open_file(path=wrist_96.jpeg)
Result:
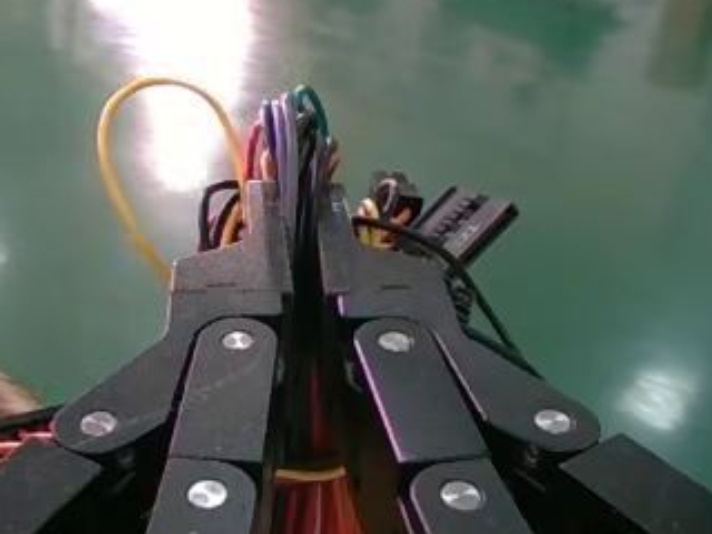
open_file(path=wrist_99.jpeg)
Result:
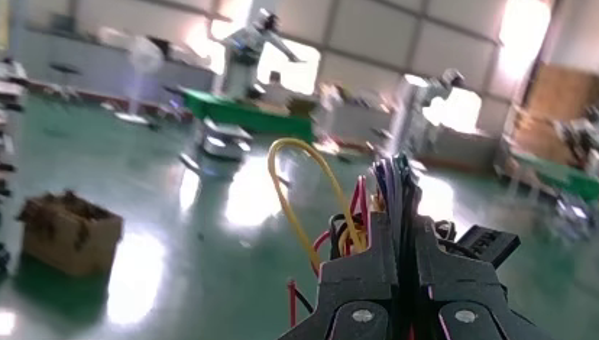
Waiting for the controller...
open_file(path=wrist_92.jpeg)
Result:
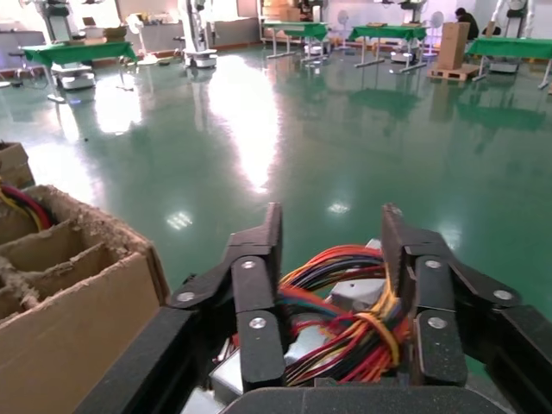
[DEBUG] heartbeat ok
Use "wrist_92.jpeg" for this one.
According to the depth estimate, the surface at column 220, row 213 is 8.5 ft from the camera.
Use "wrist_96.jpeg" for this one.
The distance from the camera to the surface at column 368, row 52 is 15.1 ft.
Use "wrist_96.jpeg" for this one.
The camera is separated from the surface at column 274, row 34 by 15.3 ft.
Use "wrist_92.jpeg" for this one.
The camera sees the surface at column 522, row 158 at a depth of 10.9 ft.
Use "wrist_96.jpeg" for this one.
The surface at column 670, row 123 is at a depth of 13.8 ft.
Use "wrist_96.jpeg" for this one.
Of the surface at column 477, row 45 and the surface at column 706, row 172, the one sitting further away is the surface at column 477, row 45.
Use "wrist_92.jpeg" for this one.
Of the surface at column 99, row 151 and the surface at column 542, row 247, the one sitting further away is the surface at column 99, row 151.
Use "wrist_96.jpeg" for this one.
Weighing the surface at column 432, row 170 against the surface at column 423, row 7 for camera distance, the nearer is the surface at column 432, row 170.
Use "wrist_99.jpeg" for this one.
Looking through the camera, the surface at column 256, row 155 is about 24.7 ft away.
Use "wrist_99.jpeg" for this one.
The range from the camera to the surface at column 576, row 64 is 32.2 ft.
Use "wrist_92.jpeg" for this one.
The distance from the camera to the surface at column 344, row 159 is 11.1 ft.
